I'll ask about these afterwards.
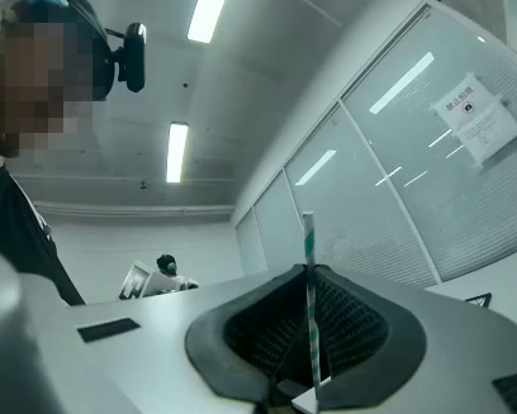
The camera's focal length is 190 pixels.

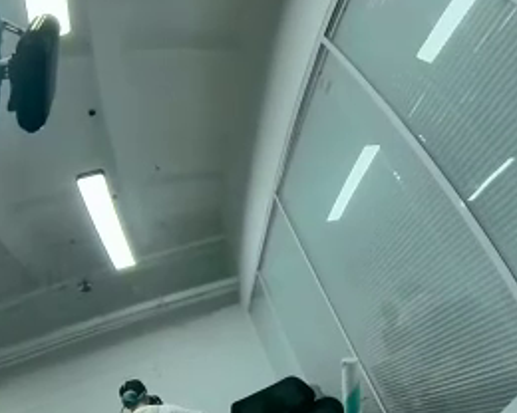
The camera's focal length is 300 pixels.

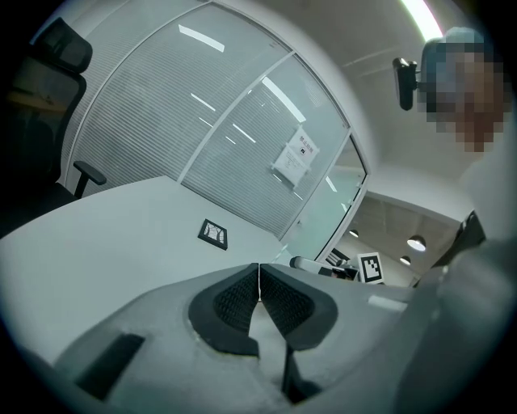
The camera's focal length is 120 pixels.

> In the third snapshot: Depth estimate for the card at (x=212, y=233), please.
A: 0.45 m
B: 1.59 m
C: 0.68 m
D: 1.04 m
A: 0.45 m
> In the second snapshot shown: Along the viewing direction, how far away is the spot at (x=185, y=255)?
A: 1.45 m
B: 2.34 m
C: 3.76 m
C: 3.76 m
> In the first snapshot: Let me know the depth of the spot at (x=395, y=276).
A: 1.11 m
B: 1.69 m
A: 1.11 m
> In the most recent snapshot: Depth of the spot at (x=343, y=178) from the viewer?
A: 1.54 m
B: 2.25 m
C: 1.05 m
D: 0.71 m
A: 1.54 m
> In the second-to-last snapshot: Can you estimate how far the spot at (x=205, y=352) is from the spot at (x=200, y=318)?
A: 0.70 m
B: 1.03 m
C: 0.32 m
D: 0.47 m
D: 0.47 m
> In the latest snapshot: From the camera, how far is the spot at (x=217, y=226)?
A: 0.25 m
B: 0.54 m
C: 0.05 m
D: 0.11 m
B: 0.54 m
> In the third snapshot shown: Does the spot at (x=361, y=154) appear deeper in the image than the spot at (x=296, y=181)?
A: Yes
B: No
A: Yes
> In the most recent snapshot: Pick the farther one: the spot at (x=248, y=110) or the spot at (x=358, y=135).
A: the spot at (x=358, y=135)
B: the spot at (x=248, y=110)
A: the spot at (x=358, y=135)
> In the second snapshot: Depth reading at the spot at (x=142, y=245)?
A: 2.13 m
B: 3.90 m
B: 3.90 m
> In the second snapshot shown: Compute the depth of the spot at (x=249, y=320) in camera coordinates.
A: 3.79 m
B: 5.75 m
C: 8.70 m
A: 3.79 m
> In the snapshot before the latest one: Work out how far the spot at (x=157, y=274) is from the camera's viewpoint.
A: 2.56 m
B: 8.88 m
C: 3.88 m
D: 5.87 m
C: 3.88 m
